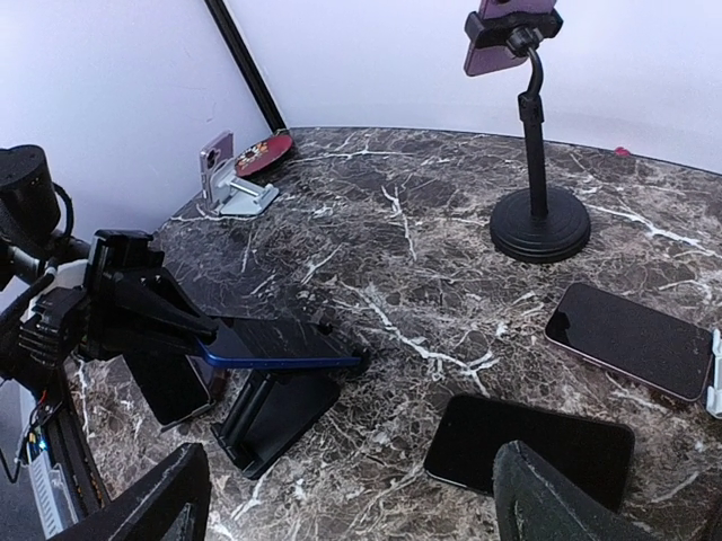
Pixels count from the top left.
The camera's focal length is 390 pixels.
**Assuming x increases rightward, does the black phone stand at (539,224) have a larger x-coordinate than the image's centre pixel?**
Yes

**If the purple phone at (482,61) must end up exactly halfway across the photo, which way does it travel, left or right?**
Left

